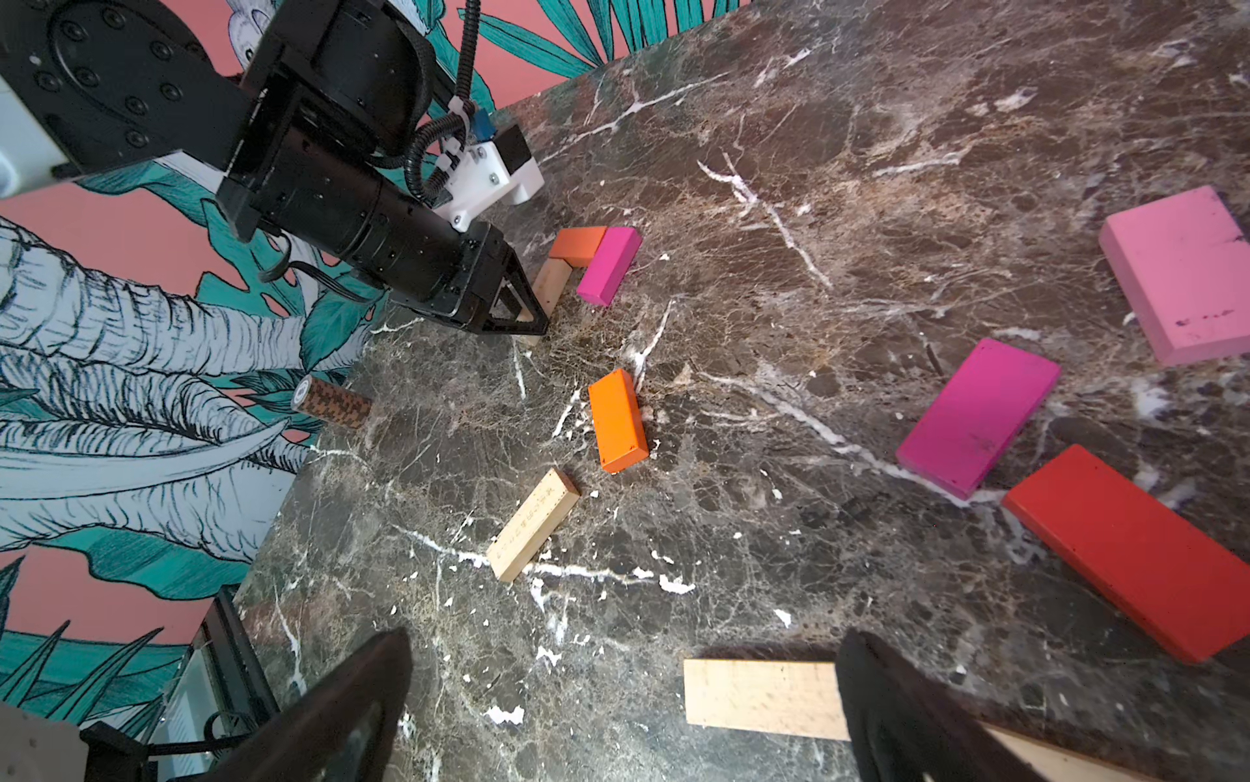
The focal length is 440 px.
The pink block at pixel (x=983, y=408), length end to end, in m? Round it.
0.06
Of the red block at pixel (x=1122, y=563) and the magenta block at pixel (x=614, y=256), which is a longer way from the camera?
magenta block
Which of these two is further from the camera: the orange block at pixel (x=614, y=403), the pink block at pixel (x=983, y=408)?
orange block
dist the magenta block at pixel (x=614, y=256) to the orange block at pixel (x=614, y=403), in m? Round it.
0.12
